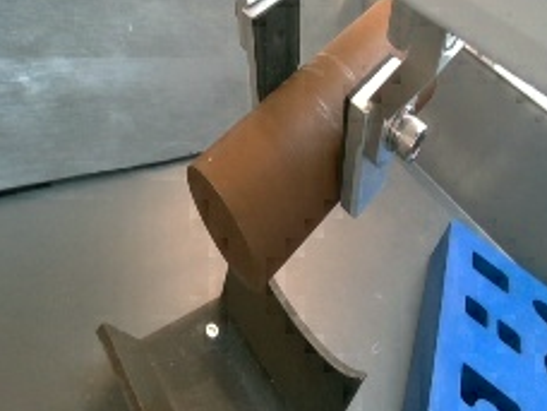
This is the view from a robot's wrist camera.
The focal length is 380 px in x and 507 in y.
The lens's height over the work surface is 24 centimetres.
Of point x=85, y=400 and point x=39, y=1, point x=39, y=1 is higher.
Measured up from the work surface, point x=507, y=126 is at 11 centimetres.
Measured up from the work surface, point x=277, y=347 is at 3 centimetres.
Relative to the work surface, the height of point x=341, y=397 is 5 centimetres.
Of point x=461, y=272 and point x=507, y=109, point x=507, y=109 is higher.
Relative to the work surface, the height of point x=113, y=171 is 0 centimetres.
